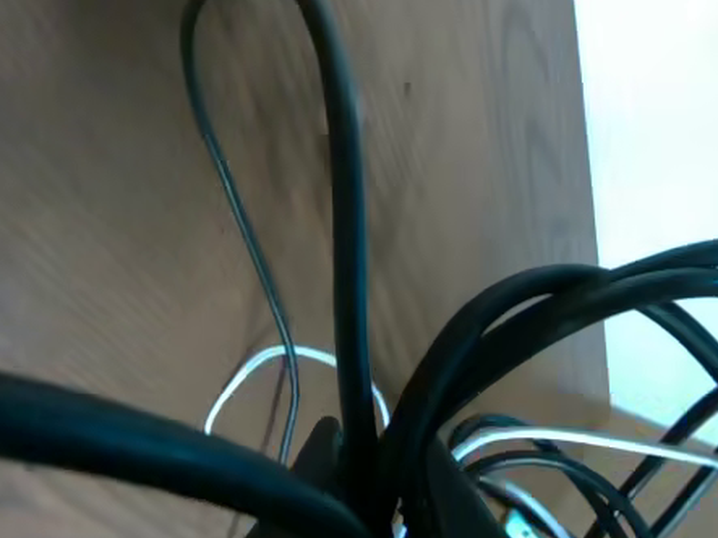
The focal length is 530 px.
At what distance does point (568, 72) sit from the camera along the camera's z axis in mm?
497

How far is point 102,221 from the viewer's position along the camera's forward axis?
0.226m

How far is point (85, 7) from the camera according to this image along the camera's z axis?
200mm

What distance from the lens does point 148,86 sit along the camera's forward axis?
224 mm

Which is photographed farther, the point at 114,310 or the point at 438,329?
the point at 438,329

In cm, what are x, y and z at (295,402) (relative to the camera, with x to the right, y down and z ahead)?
(-4.0, 8.5, 33.6)

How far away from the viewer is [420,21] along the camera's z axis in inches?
13.04

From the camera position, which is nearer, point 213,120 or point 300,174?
point 213,120

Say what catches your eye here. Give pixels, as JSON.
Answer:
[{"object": "black cable", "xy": [342, 222]}, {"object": "white cable", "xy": [589, 439]}]

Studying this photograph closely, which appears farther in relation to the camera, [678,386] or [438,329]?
[678,386]

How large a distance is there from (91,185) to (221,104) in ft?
0.228

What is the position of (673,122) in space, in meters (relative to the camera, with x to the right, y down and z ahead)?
(0.310, -0.145, 0.503)

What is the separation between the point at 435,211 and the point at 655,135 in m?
0.293

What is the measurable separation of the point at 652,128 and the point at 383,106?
346mm

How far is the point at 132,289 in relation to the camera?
243 millimetres

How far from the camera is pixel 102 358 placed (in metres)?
0.241

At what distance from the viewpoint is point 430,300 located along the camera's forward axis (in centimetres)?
42.4

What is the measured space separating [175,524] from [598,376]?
76.6 centimetres
